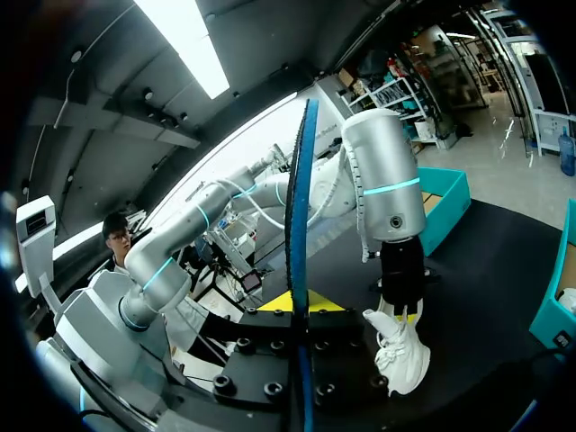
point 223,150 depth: 4.40 meters.
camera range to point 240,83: 3.35 meters.
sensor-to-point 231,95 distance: 3.67 meters.
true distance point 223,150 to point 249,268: 3.56 meters.
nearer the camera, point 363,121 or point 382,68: Point 363,121.
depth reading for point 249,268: 2.21 meters.
